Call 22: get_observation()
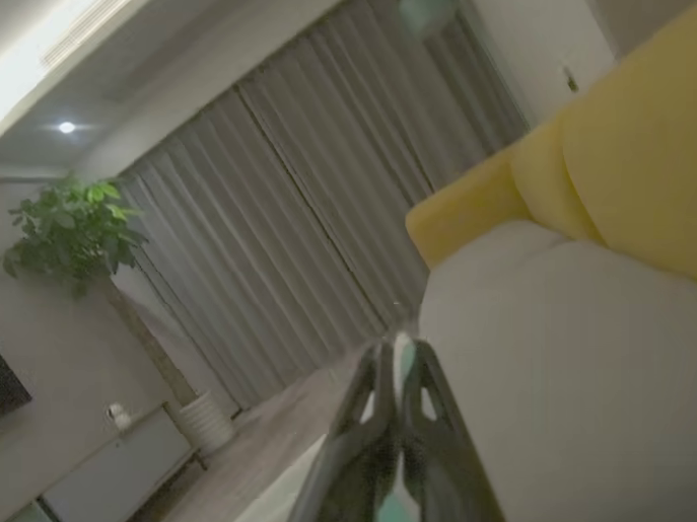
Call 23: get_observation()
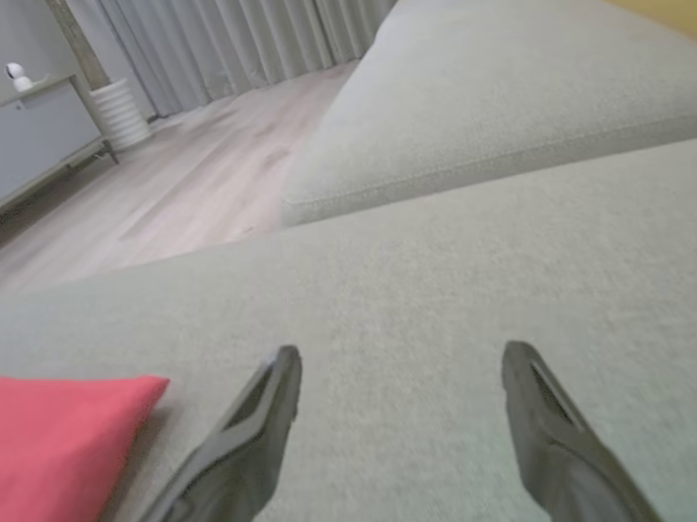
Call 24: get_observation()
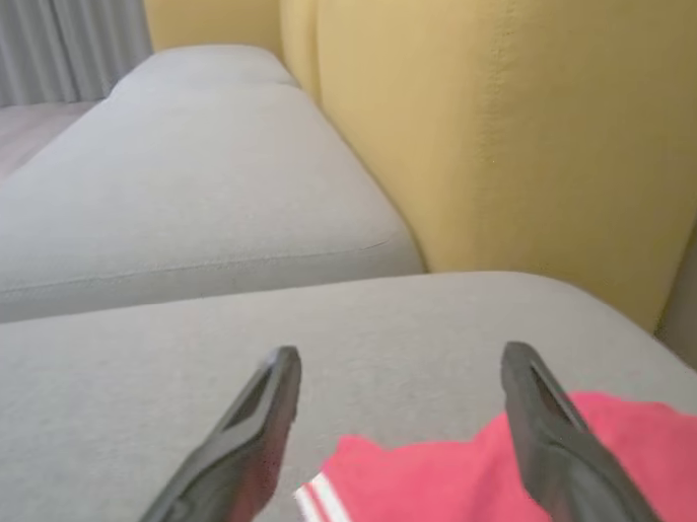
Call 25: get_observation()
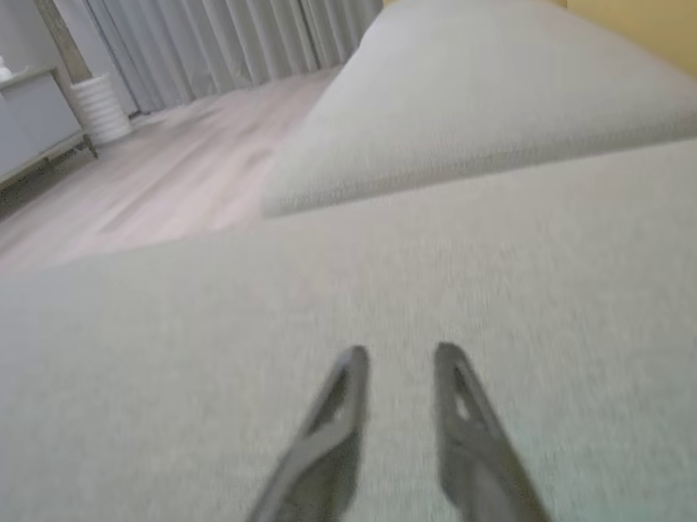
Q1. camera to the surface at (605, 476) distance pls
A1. The depth is 0.15 m.

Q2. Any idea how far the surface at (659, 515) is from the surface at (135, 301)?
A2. approx 0.32 m

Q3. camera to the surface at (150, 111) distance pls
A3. The surface at (150, 111) sits about 3.88 m away.

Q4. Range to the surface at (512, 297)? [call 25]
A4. 0.23 m.

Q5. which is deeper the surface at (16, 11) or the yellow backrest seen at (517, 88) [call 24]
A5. It would be the surface at (16, 11).

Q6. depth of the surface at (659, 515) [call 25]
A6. Somewhere near 0.13 m.

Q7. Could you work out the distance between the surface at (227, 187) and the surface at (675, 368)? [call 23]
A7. Straight line: 1.86 m.

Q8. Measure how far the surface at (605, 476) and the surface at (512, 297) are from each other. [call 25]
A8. Roughly 0.10 m.

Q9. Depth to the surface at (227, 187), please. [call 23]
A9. About 1.92 m from the camera.

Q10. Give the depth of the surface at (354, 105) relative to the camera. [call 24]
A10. Roughly 0.99 m from the viewpoint.

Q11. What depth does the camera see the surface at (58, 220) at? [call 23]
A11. About 2.33 m.

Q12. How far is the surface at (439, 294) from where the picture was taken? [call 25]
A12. 0.25 m, roughly.

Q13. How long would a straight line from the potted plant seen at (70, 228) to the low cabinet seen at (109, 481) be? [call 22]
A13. It's about 1.50 m.

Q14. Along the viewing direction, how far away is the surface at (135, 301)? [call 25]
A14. 0.34 m or so.

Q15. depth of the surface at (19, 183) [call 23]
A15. I'd estimate 2.39 m.

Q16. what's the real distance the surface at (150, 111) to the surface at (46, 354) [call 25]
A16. Roughly 3.93 m in a straight line.

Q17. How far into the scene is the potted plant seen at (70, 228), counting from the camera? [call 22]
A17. I'd estimate 3.07 m.

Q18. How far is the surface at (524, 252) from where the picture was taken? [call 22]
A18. Maybe 1.46 m.

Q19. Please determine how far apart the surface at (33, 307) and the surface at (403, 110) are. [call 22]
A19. About 2.51 m, straight-line.

